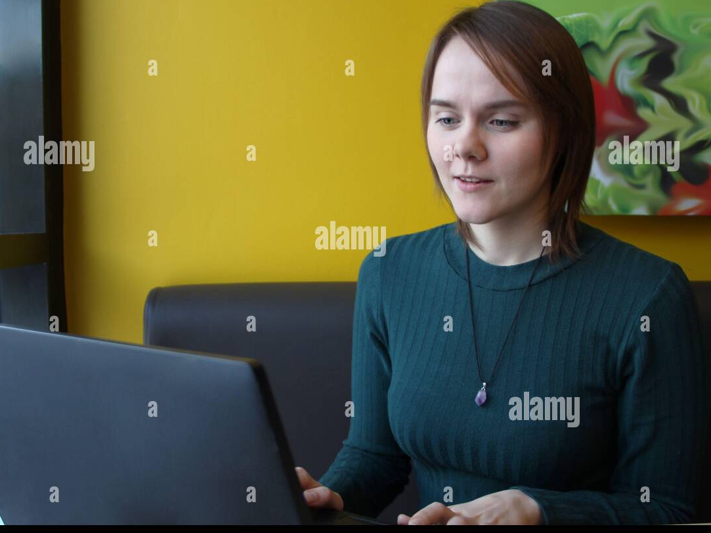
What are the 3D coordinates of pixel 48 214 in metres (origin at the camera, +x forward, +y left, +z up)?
(1.61, 0.64, 0.11)

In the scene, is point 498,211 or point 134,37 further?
point 134,37

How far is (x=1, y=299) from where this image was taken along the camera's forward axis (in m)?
1.58

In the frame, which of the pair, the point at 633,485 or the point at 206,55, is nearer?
the point at 633,485

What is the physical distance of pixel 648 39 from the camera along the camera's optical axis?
1.64 m

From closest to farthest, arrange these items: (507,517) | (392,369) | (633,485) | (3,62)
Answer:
(507,517), (633,485), (392,369), (3,62)

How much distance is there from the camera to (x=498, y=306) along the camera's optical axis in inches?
45.5

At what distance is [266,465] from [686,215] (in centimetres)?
142

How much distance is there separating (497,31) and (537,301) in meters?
0.39

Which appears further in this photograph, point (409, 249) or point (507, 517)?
point (409, 249)

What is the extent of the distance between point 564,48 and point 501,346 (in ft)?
1.43

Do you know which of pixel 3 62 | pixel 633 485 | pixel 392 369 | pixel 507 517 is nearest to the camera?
pixel 507 517

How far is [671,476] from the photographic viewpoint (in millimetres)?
1022

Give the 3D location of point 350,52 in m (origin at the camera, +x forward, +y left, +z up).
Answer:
(1.68, 0.01, 0.47)

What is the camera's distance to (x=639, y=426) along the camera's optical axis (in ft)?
3.41

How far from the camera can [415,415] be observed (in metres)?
1.13

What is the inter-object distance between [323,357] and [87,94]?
0.77 m

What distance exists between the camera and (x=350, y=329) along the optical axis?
1.55 metres

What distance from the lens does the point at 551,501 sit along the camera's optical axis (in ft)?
2.97

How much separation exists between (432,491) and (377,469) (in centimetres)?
9

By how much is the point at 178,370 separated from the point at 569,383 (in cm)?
70

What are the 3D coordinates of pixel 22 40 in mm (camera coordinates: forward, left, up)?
(1561, 675, 459)

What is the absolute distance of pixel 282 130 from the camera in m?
1.69
